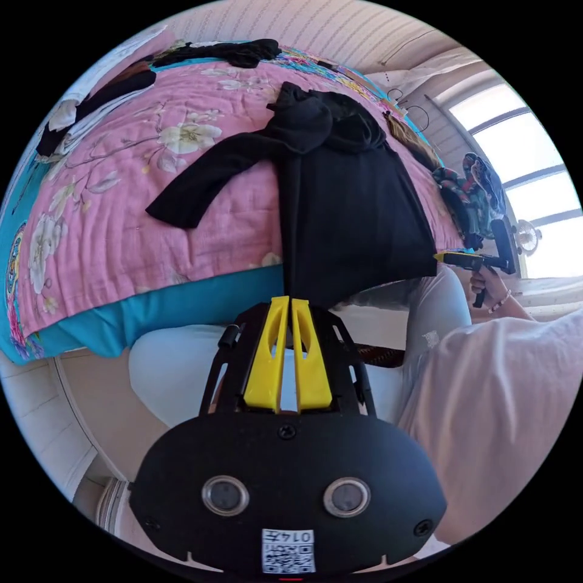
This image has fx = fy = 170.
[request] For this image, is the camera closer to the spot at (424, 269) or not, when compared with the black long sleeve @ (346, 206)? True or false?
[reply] false
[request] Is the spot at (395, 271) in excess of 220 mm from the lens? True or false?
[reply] true
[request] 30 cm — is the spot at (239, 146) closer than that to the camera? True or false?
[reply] true
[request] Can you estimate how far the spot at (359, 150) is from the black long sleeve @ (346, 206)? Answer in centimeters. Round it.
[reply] About 20 cm apart.
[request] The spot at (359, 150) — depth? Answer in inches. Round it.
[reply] It's about 11 in away.
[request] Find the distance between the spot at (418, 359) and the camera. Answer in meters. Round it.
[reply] Roughly 0.27 m from the viewpoint.
